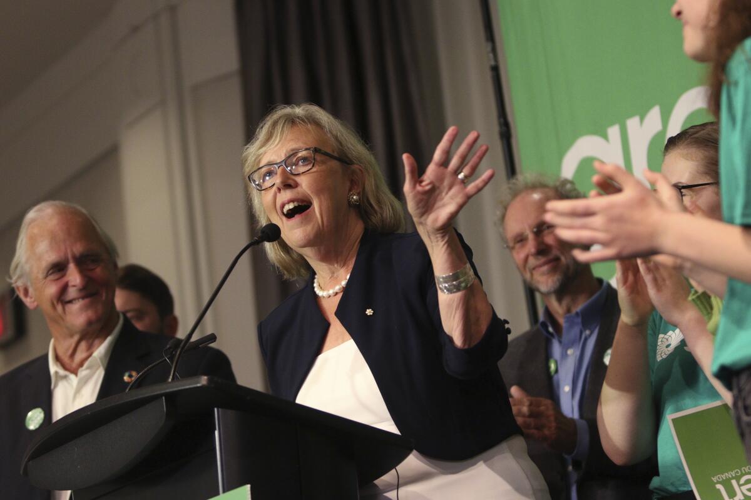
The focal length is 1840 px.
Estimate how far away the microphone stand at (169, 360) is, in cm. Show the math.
Edge pixels: (127, 390), (215, 334)
Real size across the line of sight ~ 13.5 cm
Size in the image = sqrt((215 - 127)**2 + (390 - 334)**2) = 104 px
Distance from the camera = focal length * real size / size in the image = 1840 * 13.5 / 104 = 238.8 cm
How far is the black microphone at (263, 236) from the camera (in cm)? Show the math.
Edge pixels: (279, 228), (168, 377)
Real size across the line of sight ~ 24.1 cm
Size in the image = sqrt((279 - 168)**2 + (377 - 228)**2) = 186 px
Distance from the camera = focal length * real size / size in the image = 1840 * 24.1 / 186 = 238.4 cm
